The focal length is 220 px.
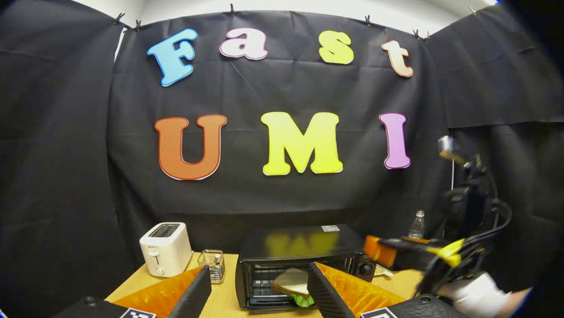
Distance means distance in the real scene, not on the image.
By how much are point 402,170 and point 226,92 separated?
83.5 centimetres

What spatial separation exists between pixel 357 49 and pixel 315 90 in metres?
0.365

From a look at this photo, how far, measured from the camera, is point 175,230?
0.584m

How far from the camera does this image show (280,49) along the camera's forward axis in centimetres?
82.6

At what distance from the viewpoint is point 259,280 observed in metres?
0.481

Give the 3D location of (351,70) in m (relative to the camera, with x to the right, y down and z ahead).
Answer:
(0.319, -0.453, 0.856)

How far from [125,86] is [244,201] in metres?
0.784

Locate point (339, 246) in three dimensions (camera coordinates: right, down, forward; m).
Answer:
(0.135, 0.223, 0.440)

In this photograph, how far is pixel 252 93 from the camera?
810 mm

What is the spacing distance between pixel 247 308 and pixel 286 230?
0.270 m

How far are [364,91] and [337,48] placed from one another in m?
0.261

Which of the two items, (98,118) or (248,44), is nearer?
(98,118)

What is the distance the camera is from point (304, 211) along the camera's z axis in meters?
0.794

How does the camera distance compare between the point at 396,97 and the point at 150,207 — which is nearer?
the point at 150,207

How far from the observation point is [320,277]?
11.5cm

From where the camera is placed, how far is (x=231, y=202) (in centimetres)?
76.8

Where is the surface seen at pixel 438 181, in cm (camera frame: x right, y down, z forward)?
(76.0, 10.0, 82.8)

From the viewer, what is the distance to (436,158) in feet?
2.741

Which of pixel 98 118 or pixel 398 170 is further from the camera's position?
pixel 398 170

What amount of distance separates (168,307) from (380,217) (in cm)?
93.3

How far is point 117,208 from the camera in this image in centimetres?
69.6
